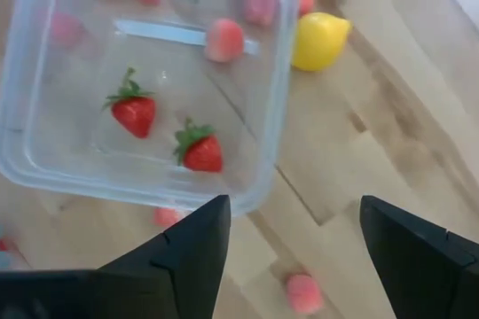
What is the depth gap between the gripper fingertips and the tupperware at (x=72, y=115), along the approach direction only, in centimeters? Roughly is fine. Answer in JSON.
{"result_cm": 14}
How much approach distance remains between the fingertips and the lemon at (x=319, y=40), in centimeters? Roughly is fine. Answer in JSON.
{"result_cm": 15}
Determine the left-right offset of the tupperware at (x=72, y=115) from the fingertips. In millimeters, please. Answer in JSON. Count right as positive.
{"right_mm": -181}
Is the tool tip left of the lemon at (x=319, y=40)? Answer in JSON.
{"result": true}
